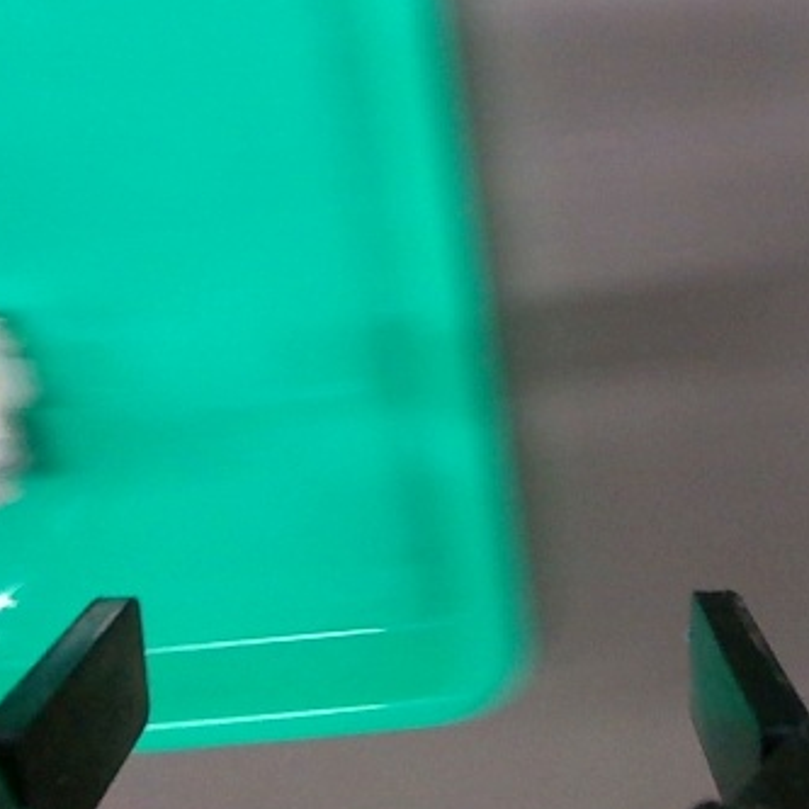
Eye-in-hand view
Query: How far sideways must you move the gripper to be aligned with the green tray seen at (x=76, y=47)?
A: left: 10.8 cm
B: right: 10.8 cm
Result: A: left: 10.8 cm
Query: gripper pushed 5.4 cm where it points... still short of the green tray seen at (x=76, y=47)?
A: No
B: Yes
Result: B: Yes
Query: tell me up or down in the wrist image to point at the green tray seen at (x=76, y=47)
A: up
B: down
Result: A: up
